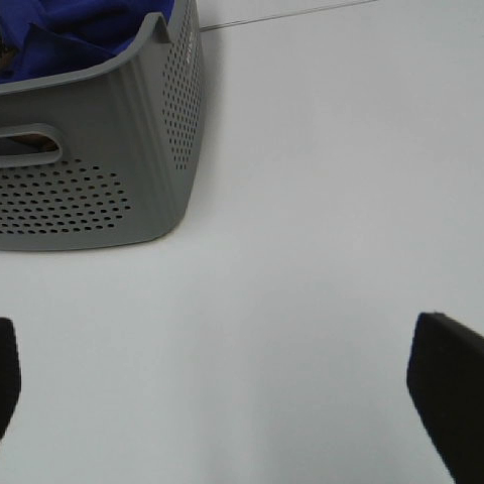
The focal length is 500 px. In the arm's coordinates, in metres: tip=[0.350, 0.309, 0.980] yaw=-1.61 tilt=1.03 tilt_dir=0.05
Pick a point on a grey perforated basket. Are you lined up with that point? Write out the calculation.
Grey perforated basket: pixel (86, 170)
Spot straight below the gripper: below the picture
Offset right in the picture ~ -0.115 m
Offset up in the picture ~ 0.213 m
Picture right, in the arm's axes = (cos(yaw), sin(yaw)) = (cos(-1.61), sin(-1.61)) = (-0.039, -0.999)
Picture up, in the arm's axes = (-sin(yaw), cos(yaw)) = (0.999, -0.039)
Move = offset right * picture right + offset up * picture up = -0.115 * (-0.039, -0.999) + 0.213 * (0.999, -0.039) = (0.217, 0.107) m
Goal = tip + move = (0.350, 0.309) + (0.217, 0.107) = (0.567, 0.416) m
Length of the move = sqrt(0.217**2 + 0.107**2) = 0.242 m
Lined up (within 0.02 m)? 0.242 >= 0.02, so no
